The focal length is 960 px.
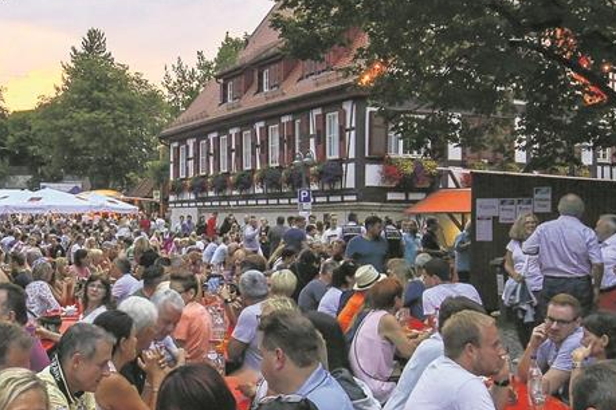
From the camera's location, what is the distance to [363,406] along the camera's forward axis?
560 cm

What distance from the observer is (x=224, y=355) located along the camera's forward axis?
8.31 metres

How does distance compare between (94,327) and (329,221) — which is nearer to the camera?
(94,327)

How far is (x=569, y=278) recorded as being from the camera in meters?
10.9

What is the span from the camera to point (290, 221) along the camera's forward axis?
3354 centimetres

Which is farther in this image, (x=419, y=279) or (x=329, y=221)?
(x=329, y=221)

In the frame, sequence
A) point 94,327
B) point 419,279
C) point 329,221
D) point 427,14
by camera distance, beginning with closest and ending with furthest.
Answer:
point 94,327 < point 419,279 < point 427,14 < point 329,221

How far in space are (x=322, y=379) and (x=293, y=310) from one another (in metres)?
1.61

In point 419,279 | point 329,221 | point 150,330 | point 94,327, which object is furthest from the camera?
point 329,221

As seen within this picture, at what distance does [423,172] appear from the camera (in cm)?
3356

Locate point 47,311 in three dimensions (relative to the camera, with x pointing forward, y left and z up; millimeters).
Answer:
(11044, 3073, -1259)

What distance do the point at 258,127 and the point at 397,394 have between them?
120 ft

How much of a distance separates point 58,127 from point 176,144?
28.1m

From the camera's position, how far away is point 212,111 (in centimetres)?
4801

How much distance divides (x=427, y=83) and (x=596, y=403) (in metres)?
12.4

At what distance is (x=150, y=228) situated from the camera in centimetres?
3789

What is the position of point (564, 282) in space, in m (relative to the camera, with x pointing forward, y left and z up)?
(10.98, -2.83, -0.86)

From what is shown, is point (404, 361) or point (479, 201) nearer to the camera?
point (404, 361)

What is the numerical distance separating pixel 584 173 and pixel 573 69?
19775 millimetres

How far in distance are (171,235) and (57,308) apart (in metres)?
20.6

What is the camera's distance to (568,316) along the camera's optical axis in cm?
728

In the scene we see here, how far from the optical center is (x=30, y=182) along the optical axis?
244 ft

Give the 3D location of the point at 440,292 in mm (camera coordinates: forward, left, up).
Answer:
(10050, -1351, -905)
